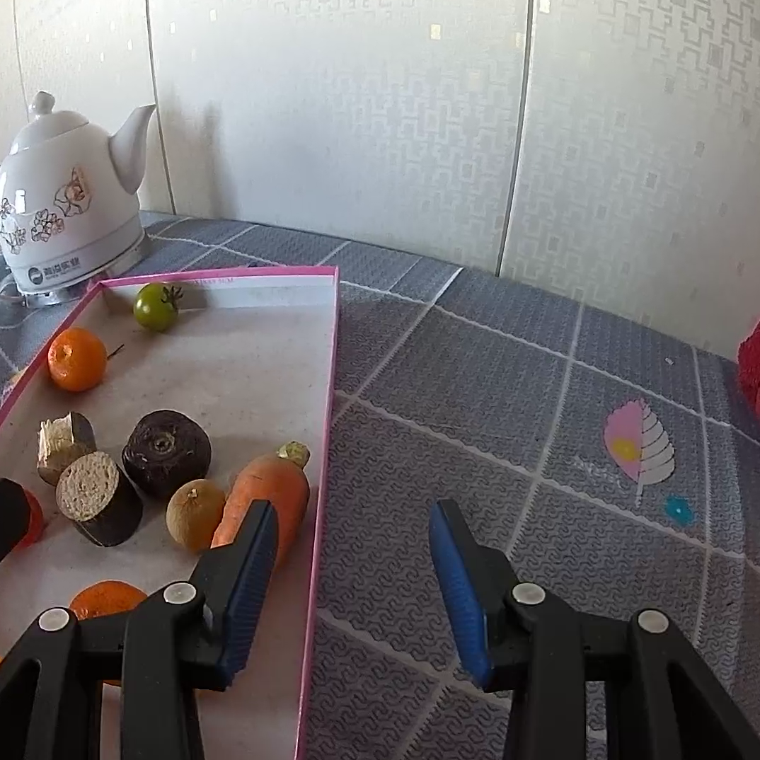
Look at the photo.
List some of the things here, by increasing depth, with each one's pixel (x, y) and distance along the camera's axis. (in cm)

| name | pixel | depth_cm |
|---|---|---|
| brown round fruit | [194, 511] | 15.6 |
| orange carrot | [279, 479] | 16.2 |
| cut vegetable chunk | [62, 441] | 17.2 |
| dark purple round vegetable | [166, 450] | 17.8 |
| green tomato | [155, 308] | 26.3 |

